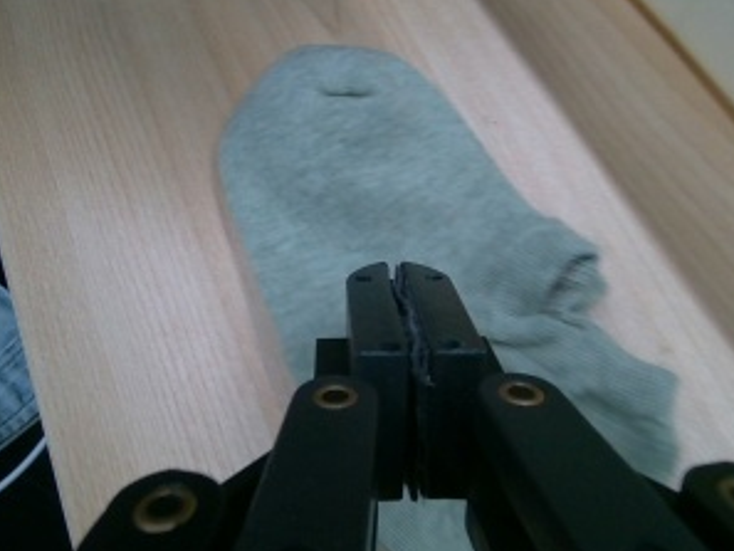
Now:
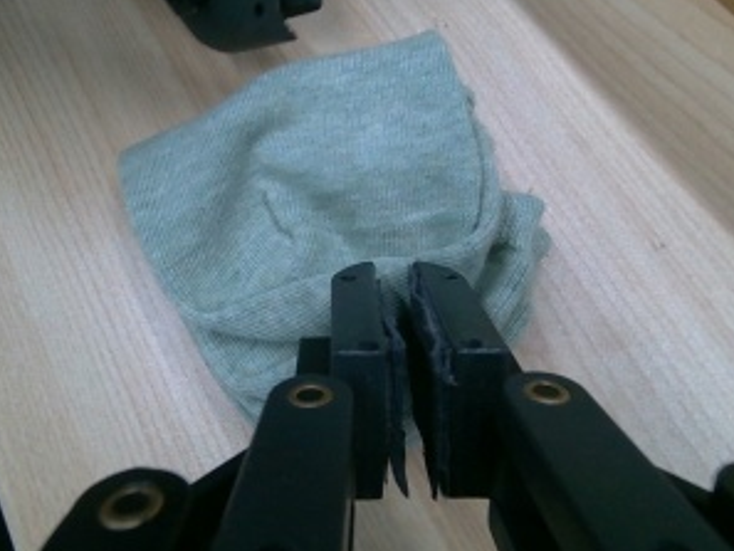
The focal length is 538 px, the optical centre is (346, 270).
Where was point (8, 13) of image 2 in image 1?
[98, 55]
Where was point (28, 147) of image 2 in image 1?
[108, 185]
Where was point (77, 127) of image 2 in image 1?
[154, 172]
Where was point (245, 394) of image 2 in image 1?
hidden
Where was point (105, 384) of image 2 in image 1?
[163, 414]
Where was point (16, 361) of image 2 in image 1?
[85, 384]
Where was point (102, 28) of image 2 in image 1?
[183, 81]
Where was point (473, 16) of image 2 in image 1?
[520, 114]
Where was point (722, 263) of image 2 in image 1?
[717, 370]
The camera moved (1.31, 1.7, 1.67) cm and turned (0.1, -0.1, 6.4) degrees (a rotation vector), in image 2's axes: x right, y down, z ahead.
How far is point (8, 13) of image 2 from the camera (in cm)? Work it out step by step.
In image 1: (98, 55)
Lens distortion: small
With the camera's turn undone = (98, 55) rotated by (-0.1, 0.1, -6.4) degrees = (77, 85)
Disparity in y = 85 − 13 = 72 px
Pixels from centre = 85 − 270 = -185 px
Depth = (focal length × move down − pixels from centre × move ahead) ÷ disparity = (538 × 1.7 − (-185) × 1.67) ÷ 72 = (914.6 − (-308.95)) ÷ 72 = 1223.55 ÷ 72 = 17.0 cm
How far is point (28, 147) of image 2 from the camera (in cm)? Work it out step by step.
In image 1: (108, 185)
Lens distortion: small
With the camera's turn undone = (108, 185) rotated by (-0.1, 0.1, -6.4) degrees = (101, 213)
Disparity in x = 101 − 28 = 73 px
Pixels from centre = 101 − 346 = -245 px
Depth = (focal length × move right − pixels from centre × move ahead) ÷ disparity = (538 × 1.31 − (-245) × 1.67) ÷ 73 = (704.78 − (-409.15)) ÷ 73 = 1113.93 ÷ 73 = 15.3 cm
